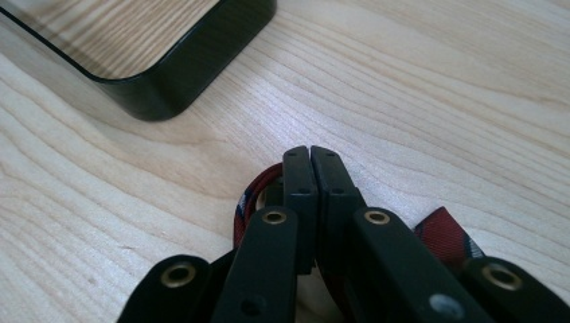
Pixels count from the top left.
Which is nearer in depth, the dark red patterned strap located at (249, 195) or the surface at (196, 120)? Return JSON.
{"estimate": "dark red patterned strap located at (249, 195)"}
